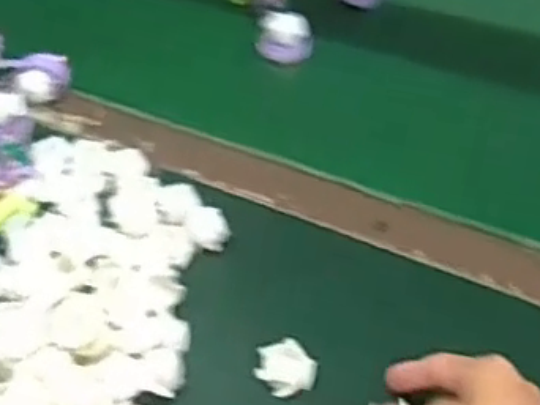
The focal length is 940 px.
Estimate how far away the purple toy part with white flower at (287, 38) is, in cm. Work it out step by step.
Endpoints: (256, 39), (313, 39)
Physical span ≈ 4.9 cm
Span in pixels = 313 - 256 = 57 px
Distance from the camera = focal length · physical span / span in pixels = 940 · 4.9 / 57 = 80.8 cm
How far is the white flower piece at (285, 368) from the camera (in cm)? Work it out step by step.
Endpoints: (253, 371), (317, 370)
Physical span ≈ 4.0 cm
Span in pixels = √((317 - 253)² + (371 - 370)²) = 64 px
Distance from the camera = focal length · physical span / span in pixels = 940 · 4.0 / 64 = 58.8 cm
